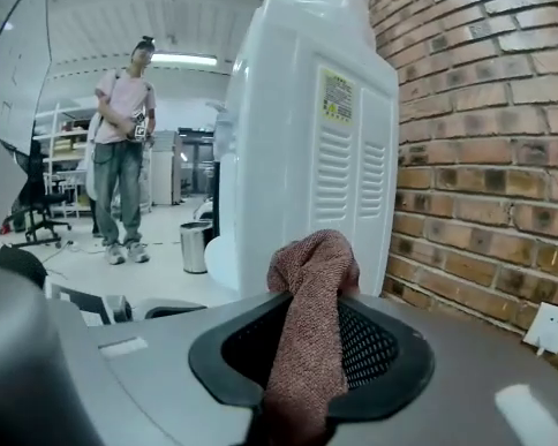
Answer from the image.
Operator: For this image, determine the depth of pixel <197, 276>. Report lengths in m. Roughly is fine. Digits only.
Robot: 1.12
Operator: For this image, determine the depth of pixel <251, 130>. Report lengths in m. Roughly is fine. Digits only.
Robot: 0.16
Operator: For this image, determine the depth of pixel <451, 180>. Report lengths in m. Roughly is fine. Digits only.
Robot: 0.25
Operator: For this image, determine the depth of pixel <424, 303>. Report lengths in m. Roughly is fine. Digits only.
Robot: 0.32
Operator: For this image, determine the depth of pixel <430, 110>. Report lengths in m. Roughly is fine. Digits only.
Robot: 0.26
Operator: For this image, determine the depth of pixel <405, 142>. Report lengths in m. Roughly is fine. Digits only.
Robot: 0.34
